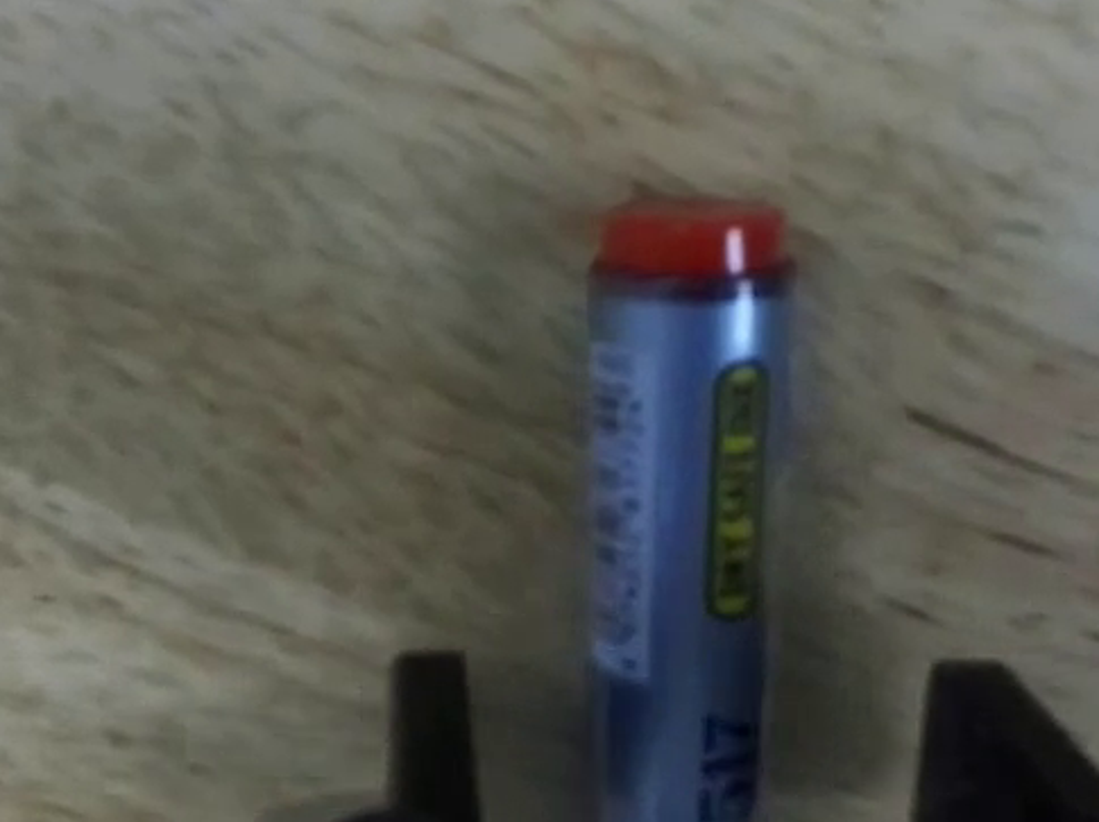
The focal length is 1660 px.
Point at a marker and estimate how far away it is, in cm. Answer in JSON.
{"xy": [696, 268], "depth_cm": 14.6}
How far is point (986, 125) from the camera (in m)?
0.158
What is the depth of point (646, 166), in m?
0.160
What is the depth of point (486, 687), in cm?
17.7
